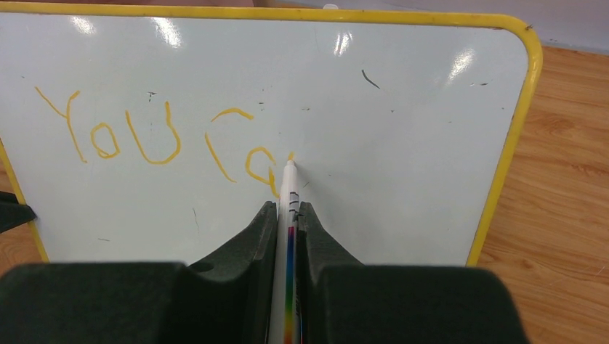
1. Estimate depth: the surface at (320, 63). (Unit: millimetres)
166
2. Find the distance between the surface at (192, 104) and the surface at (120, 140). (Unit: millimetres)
63
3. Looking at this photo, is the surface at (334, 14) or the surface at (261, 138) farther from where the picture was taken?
surface at (261, 138)
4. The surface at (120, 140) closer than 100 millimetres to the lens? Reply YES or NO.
NO.
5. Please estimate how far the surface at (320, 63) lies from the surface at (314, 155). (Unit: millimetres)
53
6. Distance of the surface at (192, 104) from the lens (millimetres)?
190
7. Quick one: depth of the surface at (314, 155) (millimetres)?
188
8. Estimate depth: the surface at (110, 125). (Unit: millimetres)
207
